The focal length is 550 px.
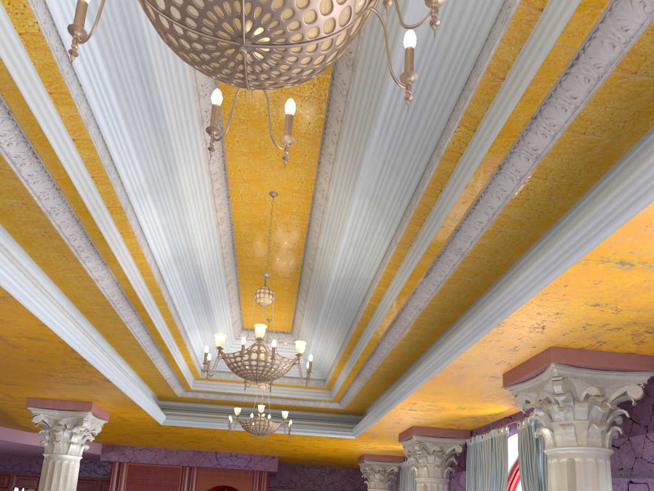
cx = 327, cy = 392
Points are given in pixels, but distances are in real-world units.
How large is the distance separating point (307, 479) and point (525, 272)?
14958mm

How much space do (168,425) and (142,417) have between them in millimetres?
861

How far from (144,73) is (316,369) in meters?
7.41

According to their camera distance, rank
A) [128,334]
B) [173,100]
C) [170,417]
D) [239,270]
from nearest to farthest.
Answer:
[173,100], [128,334], [239,270], [170,417]

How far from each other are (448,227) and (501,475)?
192 inches

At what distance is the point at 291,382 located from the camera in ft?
35.7

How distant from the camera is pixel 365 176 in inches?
184

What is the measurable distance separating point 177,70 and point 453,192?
2.15 metres

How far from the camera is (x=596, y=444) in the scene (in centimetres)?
512

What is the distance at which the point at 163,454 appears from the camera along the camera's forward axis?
15.6 meters

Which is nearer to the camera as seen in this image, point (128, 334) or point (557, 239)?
point (557, 239)

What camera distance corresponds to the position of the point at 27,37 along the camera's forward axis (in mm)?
3017

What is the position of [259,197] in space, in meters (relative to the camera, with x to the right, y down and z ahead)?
(-0.73, -2.12, 5.95)

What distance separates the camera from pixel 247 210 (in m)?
6.20

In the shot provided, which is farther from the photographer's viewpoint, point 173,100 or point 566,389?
point 566,389

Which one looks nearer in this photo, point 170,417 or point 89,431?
point 89,431

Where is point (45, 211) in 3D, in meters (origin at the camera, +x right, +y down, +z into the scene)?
(-2.20, -1.41, 4.26)

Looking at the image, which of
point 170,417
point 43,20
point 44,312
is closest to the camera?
point 43,20

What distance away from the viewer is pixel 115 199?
460 cm

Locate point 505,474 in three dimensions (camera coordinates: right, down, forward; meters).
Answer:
(2.61, 1.20, 7.99)

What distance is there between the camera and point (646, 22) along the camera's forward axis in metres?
2.40

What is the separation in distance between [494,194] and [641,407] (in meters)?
2.89

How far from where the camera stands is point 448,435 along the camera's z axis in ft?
31.7
